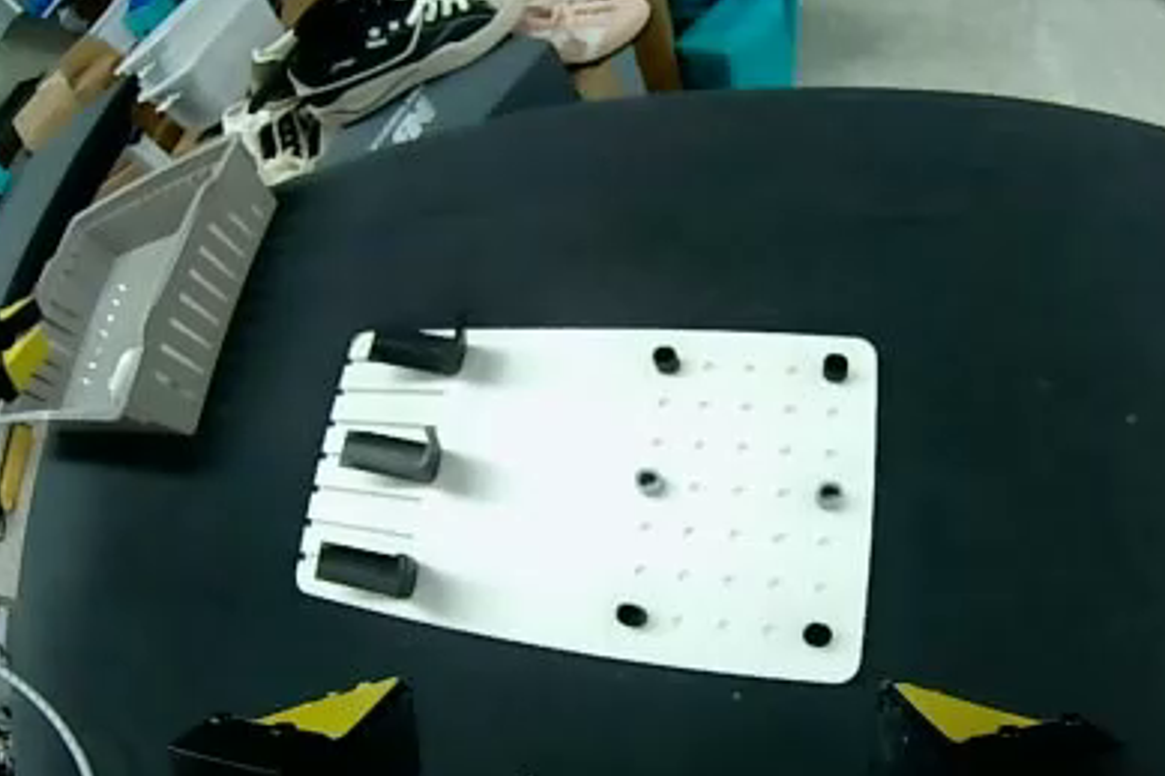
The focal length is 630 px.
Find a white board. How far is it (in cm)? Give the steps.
Position in the image: (537, 531)
Opposite edges: (576, 652), (601, 332)
Apparent size = √((601 − 576)² + (652 − 332)²) = 321 px
Physical size ≈ 15.7 cm
Depth = focal length × physical size / apparent size = 630 × 15.7 / 321 = 30.8 cm
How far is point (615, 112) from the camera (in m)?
0.380
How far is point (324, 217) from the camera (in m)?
0.418
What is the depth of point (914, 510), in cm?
26.7
